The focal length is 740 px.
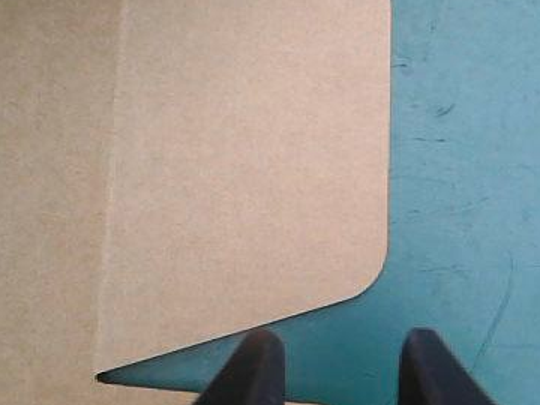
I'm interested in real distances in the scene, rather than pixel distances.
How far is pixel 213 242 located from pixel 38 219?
63mm

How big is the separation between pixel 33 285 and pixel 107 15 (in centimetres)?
10.2

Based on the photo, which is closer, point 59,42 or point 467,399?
point 467,399

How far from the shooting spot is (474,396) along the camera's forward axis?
0.10 metres

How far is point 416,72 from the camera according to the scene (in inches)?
10.65

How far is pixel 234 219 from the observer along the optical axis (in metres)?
0.27

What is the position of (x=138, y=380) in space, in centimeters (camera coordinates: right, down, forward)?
(-4.5, 6.2, 26.5)

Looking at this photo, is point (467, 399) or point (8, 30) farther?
point (8, 30)

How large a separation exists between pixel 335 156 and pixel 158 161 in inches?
2.53

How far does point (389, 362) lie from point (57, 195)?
0.13m

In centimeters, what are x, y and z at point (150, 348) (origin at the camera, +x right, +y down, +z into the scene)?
(-4.1, 5.1, 26.5)

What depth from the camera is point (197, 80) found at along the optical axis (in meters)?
0.28

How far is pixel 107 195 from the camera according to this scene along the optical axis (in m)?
0.27

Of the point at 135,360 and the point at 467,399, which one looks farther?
the point at 135,360

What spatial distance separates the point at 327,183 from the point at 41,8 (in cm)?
12.5

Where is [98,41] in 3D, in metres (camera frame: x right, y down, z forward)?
(-0.063, -0.060, 0.279)

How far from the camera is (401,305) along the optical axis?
261 millimetres

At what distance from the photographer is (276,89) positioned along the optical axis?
10.73 inches

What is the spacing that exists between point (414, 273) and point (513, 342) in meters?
0.04

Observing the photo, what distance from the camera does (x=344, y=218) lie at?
0.27m

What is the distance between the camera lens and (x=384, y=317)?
0.26m
